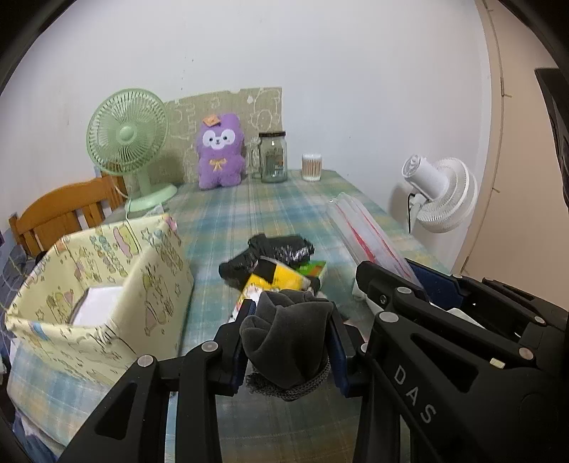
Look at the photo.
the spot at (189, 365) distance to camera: 0.062 m.
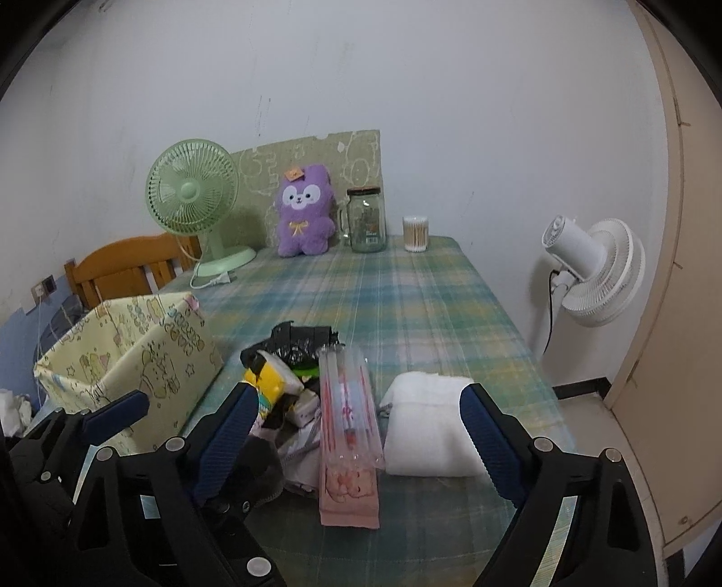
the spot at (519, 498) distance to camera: 0.054 m.
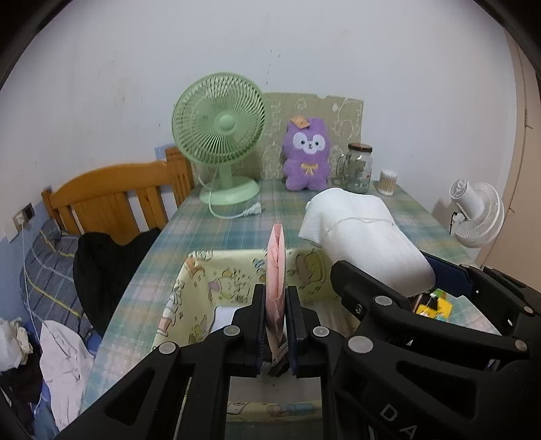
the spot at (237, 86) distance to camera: 0.346 m.
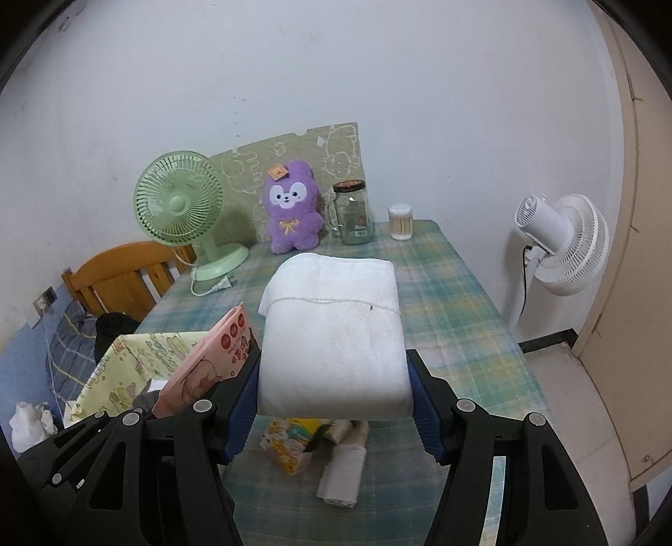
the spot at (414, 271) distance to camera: 0.453 m.
